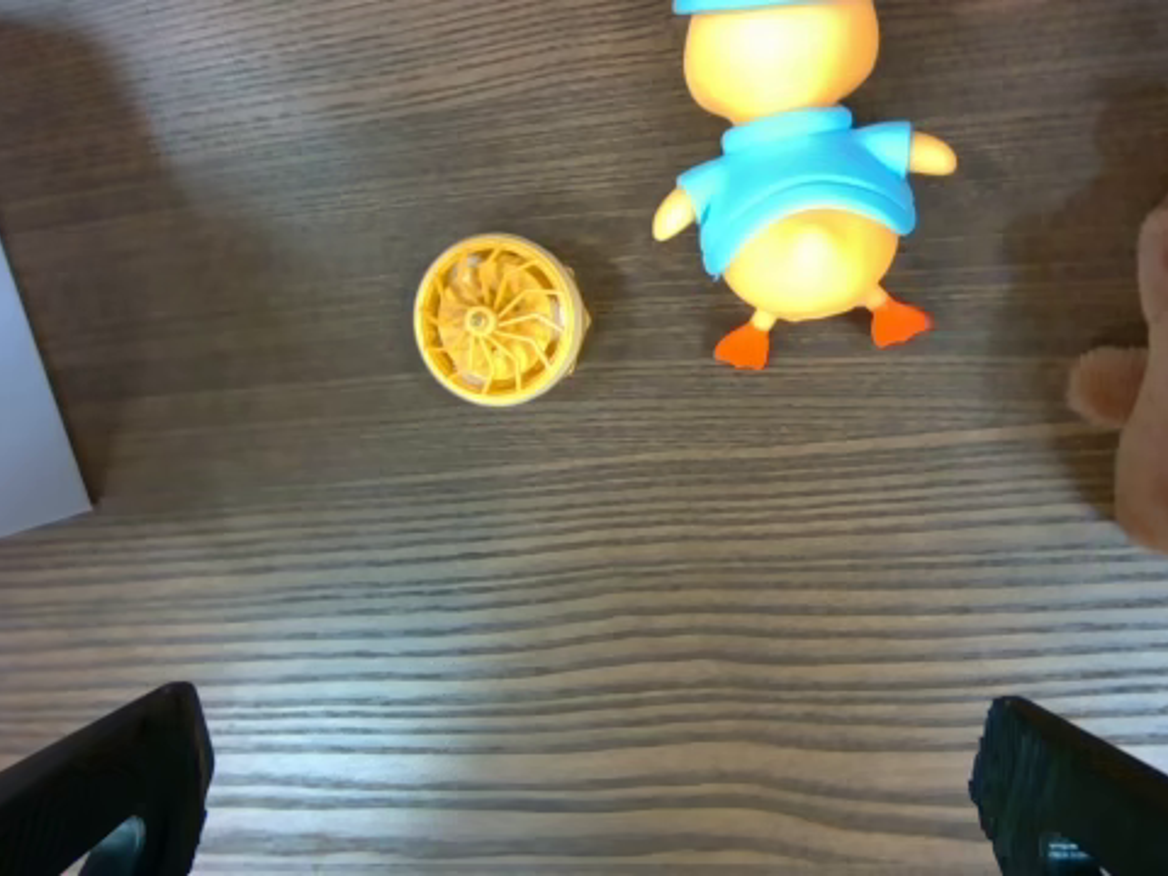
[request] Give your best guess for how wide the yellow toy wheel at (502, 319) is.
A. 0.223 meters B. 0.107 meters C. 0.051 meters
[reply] C.
